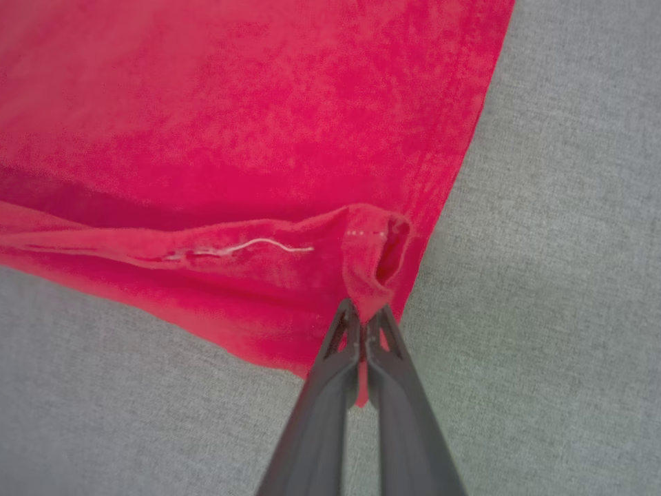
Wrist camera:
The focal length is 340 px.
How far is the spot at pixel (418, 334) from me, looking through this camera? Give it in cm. 14.8 cm.
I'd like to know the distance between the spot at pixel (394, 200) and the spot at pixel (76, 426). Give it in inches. 7.6 in.
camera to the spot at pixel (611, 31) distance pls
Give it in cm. 15.5 cm.
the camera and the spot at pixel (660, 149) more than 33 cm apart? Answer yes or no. No.
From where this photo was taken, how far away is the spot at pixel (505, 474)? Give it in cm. 13.9 cm.
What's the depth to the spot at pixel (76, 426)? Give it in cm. 17.5 cm.
